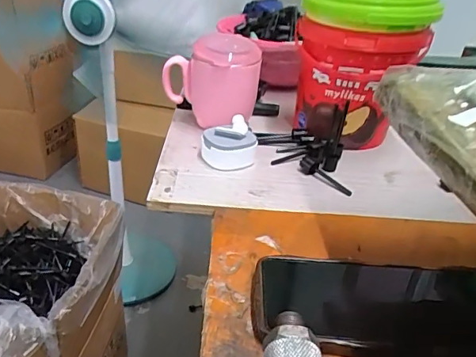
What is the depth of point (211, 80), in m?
0.50
